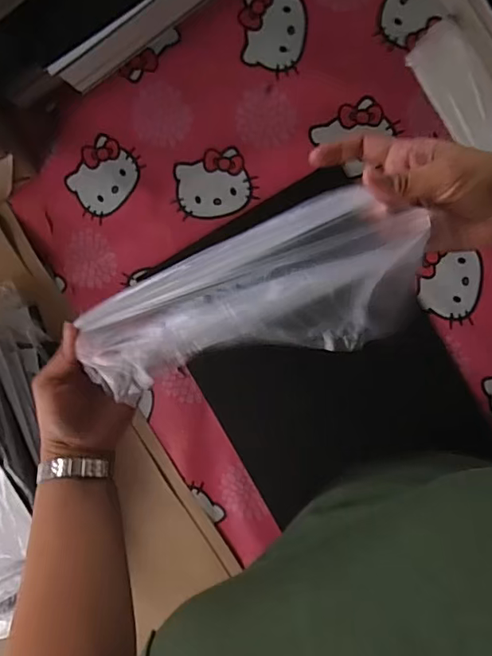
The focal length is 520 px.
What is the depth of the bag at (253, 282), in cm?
37.3
